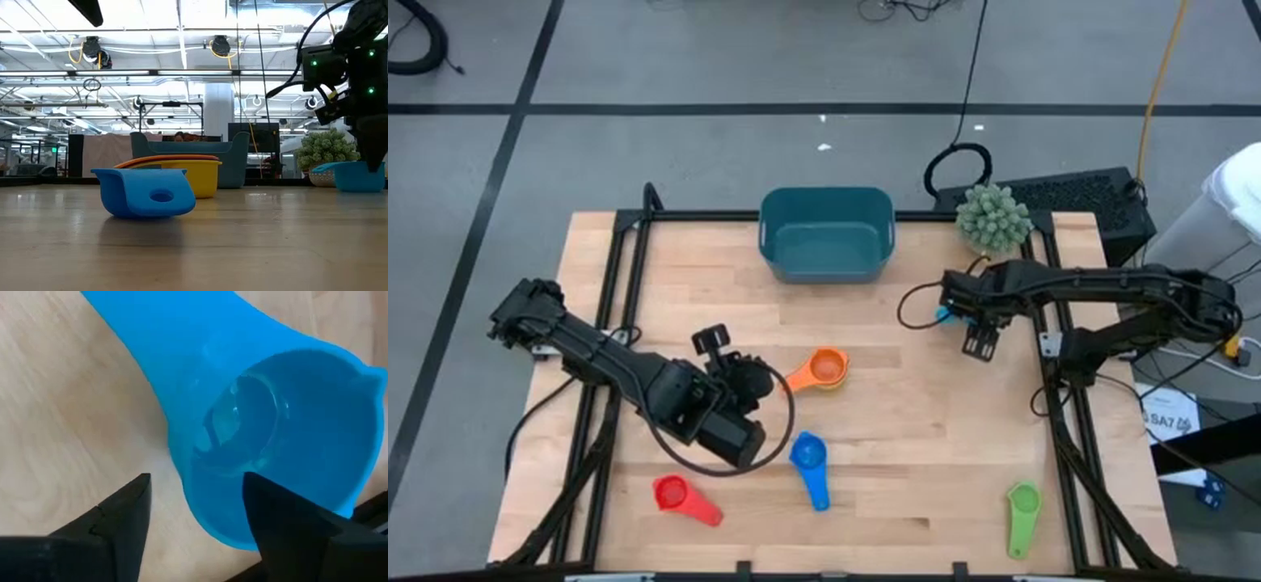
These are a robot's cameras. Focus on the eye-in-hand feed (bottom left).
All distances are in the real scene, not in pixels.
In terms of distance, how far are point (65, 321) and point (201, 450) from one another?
0.091 metres

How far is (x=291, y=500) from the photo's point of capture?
0.080m

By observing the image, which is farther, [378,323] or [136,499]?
[378,323]

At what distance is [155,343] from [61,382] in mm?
47

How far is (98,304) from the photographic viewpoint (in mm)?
110

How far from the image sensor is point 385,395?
180 millimetres

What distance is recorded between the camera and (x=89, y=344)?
114 mm

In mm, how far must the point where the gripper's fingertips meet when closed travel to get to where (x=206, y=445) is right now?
39

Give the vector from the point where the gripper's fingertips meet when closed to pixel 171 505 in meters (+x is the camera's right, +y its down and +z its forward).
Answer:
(-0.015, 0.023, 0.048)

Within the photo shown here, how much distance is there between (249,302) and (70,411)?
0.335 ft

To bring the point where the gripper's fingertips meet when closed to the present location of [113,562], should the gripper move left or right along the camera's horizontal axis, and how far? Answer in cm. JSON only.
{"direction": "left", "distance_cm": 1.9}

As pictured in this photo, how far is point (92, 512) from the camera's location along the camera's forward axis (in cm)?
6.8

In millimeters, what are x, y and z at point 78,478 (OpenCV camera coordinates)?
(-61, 22, 133)

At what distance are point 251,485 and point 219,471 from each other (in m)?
0.052

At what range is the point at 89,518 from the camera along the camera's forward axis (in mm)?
65

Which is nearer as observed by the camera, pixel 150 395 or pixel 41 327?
pixel 41 327

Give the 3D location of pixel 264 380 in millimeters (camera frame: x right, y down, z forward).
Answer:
(36, -29, 138)

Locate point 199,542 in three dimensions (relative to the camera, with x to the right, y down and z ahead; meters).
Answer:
(0.003, 0.070, 0.174)

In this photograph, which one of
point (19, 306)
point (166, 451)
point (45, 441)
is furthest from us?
point (166, 451)

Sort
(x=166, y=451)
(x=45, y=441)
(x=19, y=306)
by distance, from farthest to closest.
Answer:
(x=166, y=451), (x=45, y=441), (x=19, y=306)

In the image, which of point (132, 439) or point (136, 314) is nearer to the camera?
point (136, 314)

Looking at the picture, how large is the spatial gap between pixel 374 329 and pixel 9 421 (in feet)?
0.662

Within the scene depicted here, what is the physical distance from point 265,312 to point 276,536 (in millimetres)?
108

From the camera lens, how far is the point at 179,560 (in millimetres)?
174

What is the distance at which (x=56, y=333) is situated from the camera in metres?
0.108

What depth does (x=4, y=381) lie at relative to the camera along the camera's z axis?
10.8 centimetres

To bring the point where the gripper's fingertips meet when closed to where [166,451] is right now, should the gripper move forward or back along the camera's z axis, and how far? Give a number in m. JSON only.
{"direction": "forward", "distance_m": 0.034}
